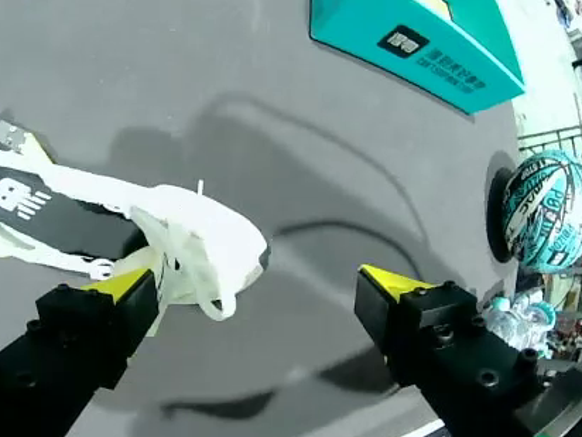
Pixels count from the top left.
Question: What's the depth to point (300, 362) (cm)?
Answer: ~33.6 cm.

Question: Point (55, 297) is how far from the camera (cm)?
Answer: ~6.5 cm.

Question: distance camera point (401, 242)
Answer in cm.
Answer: ~39.9 cm.

